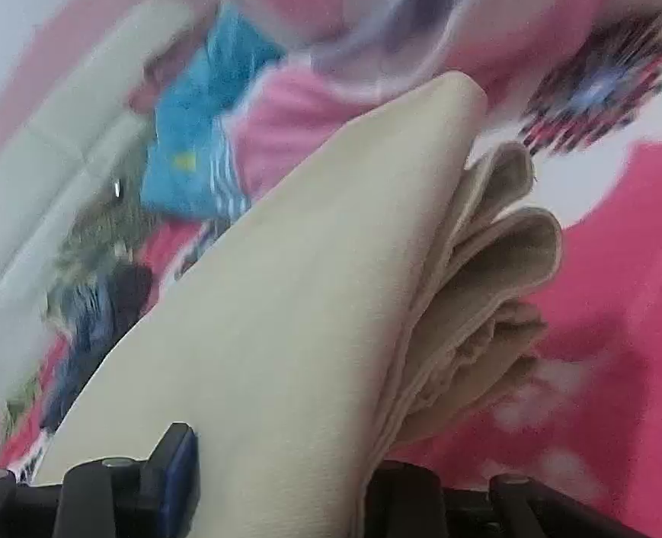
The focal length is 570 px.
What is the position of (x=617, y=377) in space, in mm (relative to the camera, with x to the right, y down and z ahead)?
(122, 43, 216)

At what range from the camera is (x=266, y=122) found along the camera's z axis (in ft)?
2.086

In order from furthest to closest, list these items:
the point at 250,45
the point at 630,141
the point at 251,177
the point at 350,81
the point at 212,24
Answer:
the point at 212,24 > the point at 250,45 > the point at 251,177 > the point at 350,81 > the point at 630,141

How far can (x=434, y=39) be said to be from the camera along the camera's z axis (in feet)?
1.309

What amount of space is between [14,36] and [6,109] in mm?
290

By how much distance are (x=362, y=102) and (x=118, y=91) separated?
1201mm

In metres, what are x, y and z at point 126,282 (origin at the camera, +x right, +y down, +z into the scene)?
(-0.338, 0.020, 0.908)

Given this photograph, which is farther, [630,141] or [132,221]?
[132,221]

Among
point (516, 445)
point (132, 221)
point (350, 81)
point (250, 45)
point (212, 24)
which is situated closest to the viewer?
point (516, 445)

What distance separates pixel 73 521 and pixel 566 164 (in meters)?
0.345

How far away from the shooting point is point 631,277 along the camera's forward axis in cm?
24.5

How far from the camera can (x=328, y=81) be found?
1.699 feet

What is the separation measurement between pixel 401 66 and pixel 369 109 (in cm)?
8.1

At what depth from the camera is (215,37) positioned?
887 millimetres

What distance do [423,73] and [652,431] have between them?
0.322 meters

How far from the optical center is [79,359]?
810 millimetres

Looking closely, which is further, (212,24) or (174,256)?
(212,24)

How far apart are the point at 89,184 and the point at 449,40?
3.911 ft

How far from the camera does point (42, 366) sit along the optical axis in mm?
1153

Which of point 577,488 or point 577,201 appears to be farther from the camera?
point 577,201

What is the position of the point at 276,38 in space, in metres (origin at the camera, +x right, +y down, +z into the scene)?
(-0.056, -0.264, 0.614)

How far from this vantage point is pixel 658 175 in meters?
0.270

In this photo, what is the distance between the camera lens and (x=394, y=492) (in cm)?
8.4
